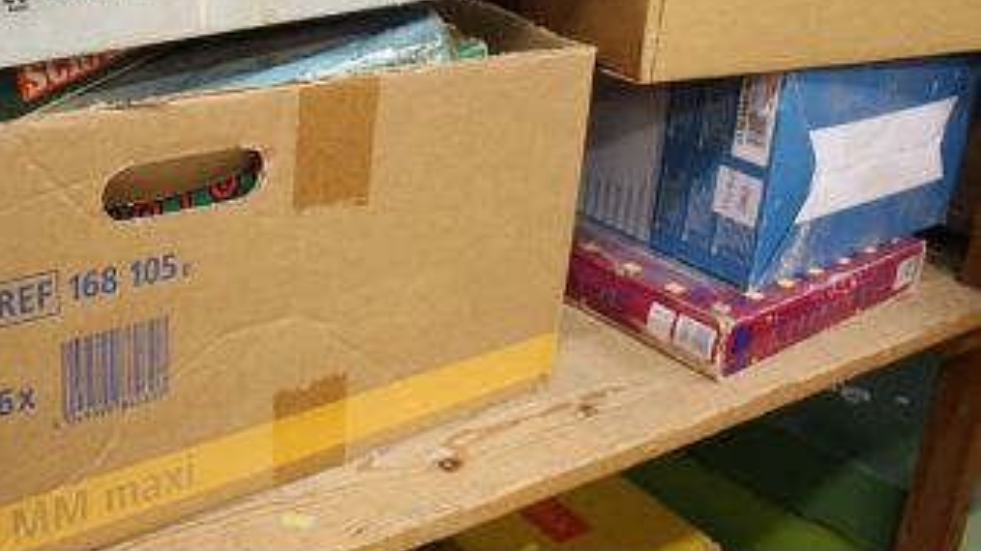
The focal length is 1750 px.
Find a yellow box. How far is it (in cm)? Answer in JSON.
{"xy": [590, 535], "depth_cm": 144.1}
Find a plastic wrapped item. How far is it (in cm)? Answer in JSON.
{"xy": [280, 56], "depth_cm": 100.0}
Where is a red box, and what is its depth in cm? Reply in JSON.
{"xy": [721, 305], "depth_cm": 114.1}
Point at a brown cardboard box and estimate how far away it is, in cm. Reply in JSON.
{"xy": [227, 288], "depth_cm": 93.7}
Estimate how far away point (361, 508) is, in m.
0.981
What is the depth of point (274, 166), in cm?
93.0
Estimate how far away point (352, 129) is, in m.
0.947
